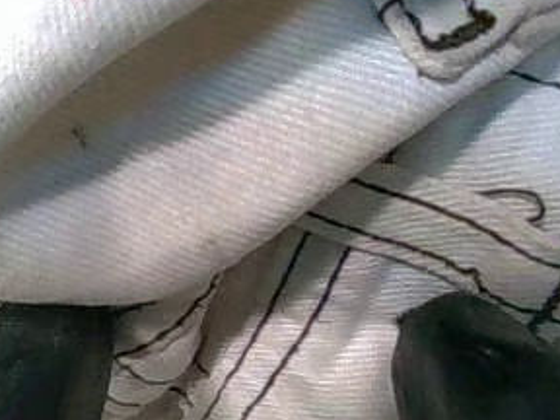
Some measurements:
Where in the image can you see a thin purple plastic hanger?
I can't answer that: there isn't a thin purple plastic hanger in the photo.
